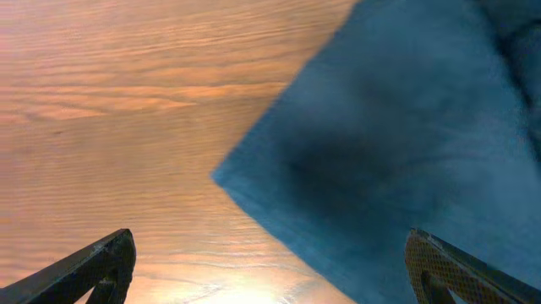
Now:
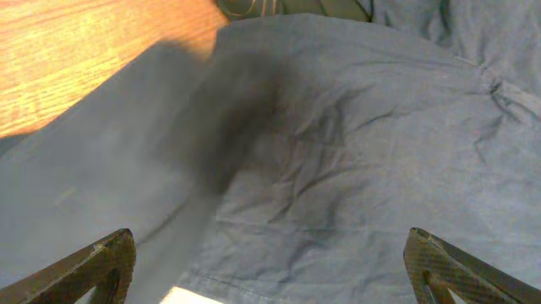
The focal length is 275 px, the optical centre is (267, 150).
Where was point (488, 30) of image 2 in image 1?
out of view
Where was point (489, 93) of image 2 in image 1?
out of view
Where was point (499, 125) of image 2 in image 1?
out of view
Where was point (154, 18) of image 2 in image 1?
out of view
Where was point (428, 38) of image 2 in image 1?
out of view
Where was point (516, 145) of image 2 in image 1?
out of view
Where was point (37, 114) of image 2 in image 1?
[174, 42]
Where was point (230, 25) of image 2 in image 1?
[362, 0]
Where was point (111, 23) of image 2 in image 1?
out of view
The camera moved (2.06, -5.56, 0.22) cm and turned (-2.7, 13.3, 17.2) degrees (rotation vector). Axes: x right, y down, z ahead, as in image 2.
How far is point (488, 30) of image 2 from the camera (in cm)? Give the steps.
Match in image 1: out of view, so can't triangulate
Depth by eye ≈ 26.4 cm
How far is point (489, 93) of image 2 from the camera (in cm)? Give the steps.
Match in image 1: out of view, so can't triangulate
Depth by eye ≈ 25.5 cm
